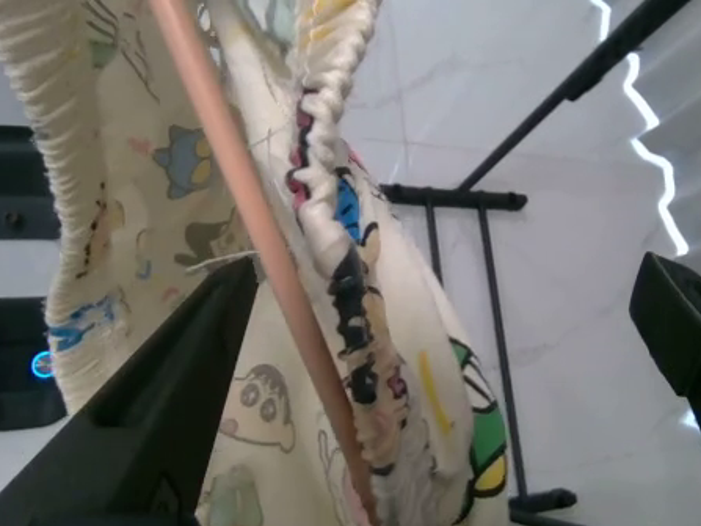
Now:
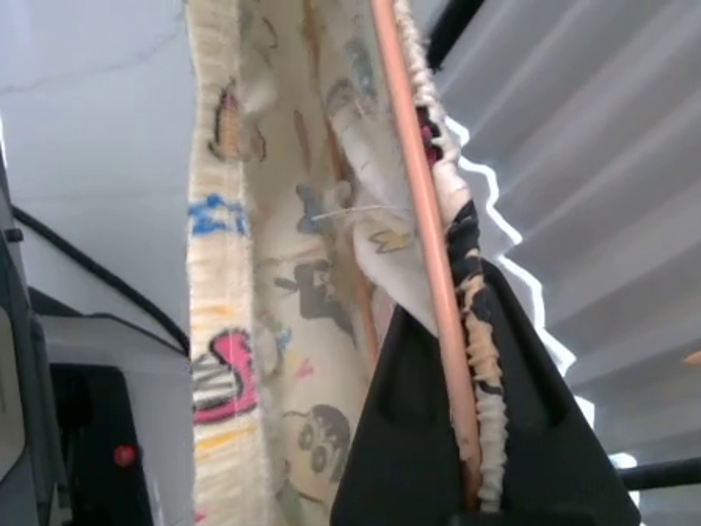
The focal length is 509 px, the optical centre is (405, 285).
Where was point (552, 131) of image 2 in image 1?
out of view
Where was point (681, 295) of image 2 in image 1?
out of view
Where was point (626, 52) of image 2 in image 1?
out of view
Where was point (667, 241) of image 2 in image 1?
out of view
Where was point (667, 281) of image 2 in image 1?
out of view
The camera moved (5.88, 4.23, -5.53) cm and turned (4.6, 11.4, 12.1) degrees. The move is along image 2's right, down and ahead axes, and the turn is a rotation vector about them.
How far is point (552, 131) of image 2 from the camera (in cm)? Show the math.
Match in image 1: out of view, so can't triangulate
Depth by eye ≈ 130.3 cm
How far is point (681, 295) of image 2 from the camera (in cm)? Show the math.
Match in image 1: out of view, so can't triangulate
Depth by eye ≈ 111.3 cm
